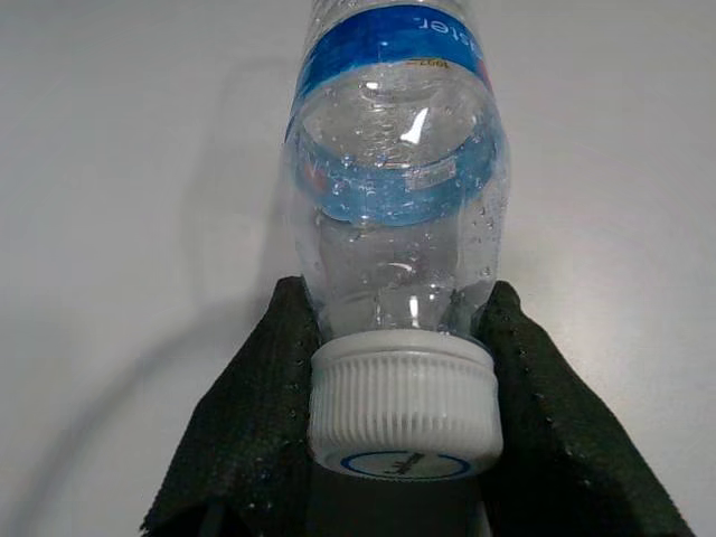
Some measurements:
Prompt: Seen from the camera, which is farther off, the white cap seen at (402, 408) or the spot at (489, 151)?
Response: spot at (489, 151)

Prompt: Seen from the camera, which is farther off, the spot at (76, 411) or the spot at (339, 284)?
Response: spot at (76, 411)

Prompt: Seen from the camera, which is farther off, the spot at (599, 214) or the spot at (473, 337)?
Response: spot at (599, 214)

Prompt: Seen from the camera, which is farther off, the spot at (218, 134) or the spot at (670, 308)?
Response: spot at (218, 134)

